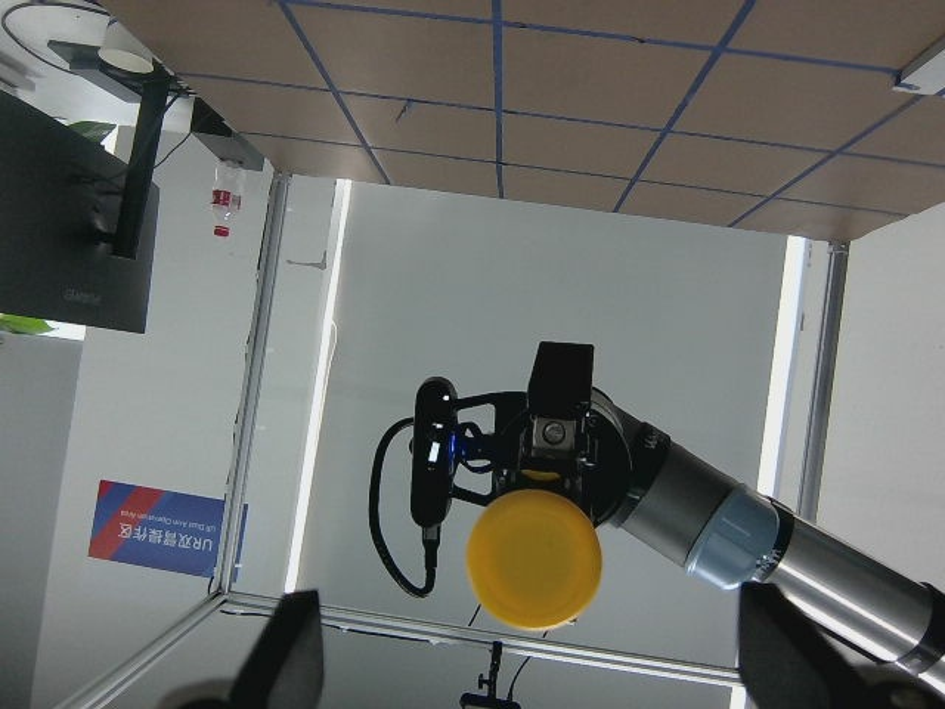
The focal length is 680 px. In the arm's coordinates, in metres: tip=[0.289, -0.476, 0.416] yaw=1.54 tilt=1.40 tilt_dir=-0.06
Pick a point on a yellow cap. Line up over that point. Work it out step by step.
Yellow cap: pixel (533, 550)
Where the gripper would land: above the picture
Offset right in the picture ≈ 0.004 m
Offset up in the picture ≈ -0.044 m
Picture right, in the arm's axes = (cos(yaw), sin(yaw)) = (cos(1.54), sin(1.54)) = (0.031, 1.000)
Picture up, in the arm's axes = (-sin(yaw), cos(yaw)) = (-1.000, 0.031)
Move = offset right × picture right + offset up × picture up = 0.004 × (0.031, 1.000) + (-0.044) × (-1.000, 0.031) = (0.044, 0.003) m
Goal = tip + move = (0.289, -0.476) + (0.044, 0.003) = (0.333, -0.473) m
Length of the move = √(0.044² + 0.003²) = 0.044 m
Lined up already (within 0.02 m)? 0.044 ≥ 0.02, so no
